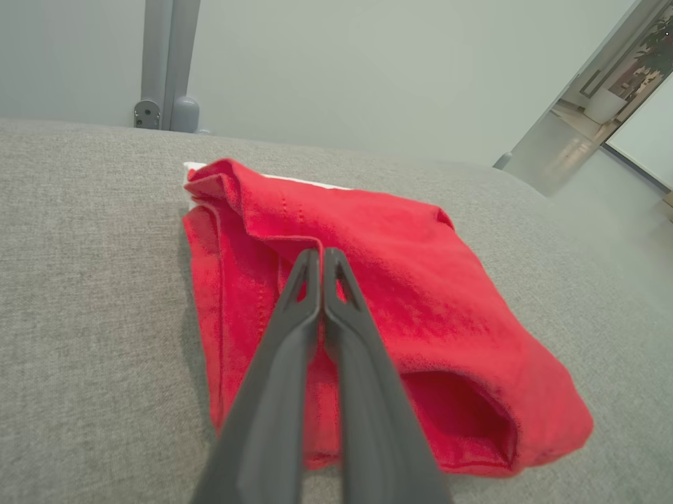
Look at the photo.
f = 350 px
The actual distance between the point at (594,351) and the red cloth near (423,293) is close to 23.1 cm.
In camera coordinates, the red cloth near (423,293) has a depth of 12.0 cm.
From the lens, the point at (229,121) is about 59.2 cm away.
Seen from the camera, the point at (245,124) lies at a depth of 61.3 cm.
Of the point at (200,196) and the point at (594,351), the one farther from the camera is the point at (594,351).
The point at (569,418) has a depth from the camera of 13.3 cm.
